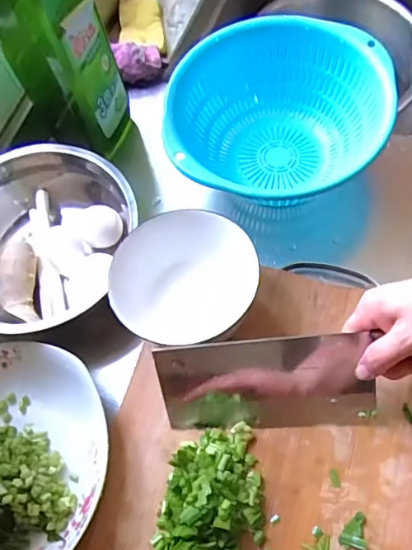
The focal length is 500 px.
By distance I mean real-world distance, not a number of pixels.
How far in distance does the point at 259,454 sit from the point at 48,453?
0.641 feet

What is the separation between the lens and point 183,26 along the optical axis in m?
0.71

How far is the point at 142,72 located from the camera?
0.67 meters

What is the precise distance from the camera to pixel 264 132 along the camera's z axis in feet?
2.01

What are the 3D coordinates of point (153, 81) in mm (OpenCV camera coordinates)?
(-62, -236, 681)

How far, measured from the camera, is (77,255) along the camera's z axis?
1.783ft

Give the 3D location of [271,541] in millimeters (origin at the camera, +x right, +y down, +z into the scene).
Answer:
(56, 228, 391)

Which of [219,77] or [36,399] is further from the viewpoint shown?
[219,77]

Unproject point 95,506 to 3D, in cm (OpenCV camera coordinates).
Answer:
(-9.6, 20.3, 41.6)

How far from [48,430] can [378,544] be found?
31.6 centimetres

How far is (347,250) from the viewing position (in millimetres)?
536

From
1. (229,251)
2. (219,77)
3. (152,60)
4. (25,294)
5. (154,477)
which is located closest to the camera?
(154,477)

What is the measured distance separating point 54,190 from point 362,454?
432mm

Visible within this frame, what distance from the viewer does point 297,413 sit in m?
0.44

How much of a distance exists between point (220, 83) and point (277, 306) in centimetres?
26.7

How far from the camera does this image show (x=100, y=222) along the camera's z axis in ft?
1.79

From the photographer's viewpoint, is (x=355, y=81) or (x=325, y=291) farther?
(x=355, y=81)

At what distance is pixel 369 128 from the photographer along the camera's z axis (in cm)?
52.7

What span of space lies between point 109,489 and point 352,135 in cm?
43.6

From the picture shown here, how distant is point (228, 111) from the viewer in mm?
603

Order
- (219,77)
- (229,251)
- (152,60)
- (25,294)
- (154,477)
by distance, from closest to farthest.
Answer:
(154,477)
(229,251)
(25,294)
(219,77)
(152,60)

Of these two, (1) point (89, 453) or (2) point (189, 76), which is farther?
(2) point (189, 76)

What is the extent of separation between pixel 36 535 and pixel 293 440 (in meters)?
0.24
